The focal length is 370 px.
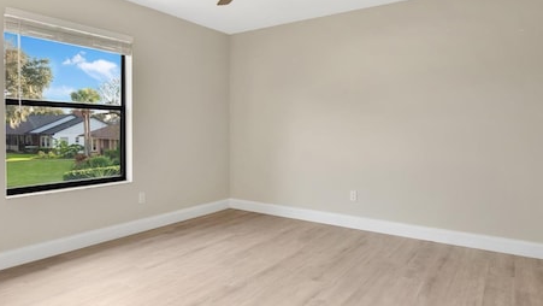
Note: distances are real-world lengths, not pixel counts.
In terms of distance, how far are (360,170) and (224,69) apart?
235cm

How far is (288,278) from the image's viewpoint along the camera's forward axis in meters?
2.88

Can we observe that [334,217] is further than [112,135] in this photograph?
Yes

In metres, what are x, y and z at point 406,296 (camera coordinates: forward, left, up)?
(2.65, -0.91, -0.98)

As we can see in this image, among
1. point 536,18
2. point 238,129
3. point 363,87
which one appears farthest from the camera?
point 238,129

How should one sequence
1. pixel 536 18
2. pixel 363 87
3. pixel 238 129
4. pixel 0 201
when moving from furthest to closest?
pixel 238 129 → pixel 363 87 → pixel 536 18 → pixel 0 201

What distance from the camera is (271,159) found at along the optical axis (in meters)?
4.98

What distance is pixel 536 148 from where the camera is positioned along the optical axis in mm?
3495

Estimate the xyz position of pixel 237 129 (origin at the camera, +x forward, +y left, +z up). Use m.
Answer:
(5.26, 0.50, 0.34)

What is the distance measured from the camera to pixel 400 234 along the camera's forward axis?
414 centimetres

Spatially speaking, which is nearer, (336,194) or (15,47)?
(15,47)

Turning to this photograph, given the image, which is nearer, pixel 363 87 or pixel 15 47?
pixel 15 47

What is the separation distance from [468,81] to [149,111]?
3322mm

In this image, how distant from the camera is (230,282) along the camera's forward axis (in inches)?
109

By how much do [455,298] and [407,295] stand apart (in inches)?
12.3

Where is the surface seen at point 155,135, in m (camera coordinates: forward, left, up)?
(4.16, 1.36, 0.21)

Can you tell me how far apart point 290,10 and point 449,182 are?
2498mm

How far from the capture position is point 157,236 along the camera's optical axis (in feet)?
12.6

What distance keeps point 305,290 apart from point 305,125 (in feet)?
7.97

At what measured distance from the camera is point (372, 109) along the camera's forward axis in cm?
425

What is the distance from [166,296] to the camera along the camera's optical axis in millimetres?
2478

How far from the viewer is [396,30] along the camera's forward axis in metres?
4.06

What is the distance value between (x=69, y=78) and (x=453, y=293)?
3730 mm
